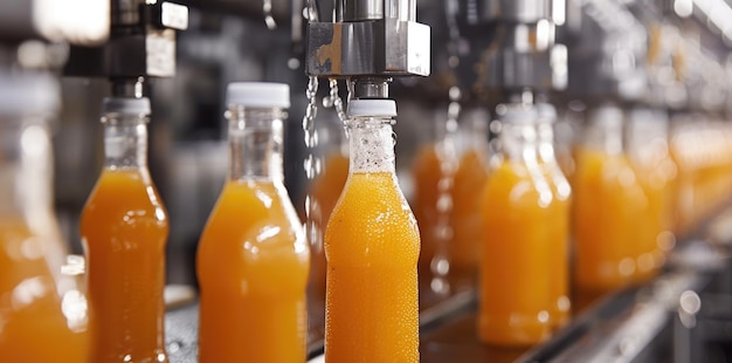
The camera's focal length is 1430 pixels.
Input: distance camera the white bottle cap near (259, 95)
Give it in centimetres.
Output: 83 cm
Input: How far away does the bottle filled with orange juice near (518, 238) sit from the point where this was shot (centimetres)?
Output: 117 cm
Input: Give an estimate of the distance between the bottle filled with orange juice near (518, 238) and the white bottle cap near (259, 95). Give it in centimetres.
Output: 40 cm
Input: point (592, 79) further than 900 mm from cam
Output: Yep
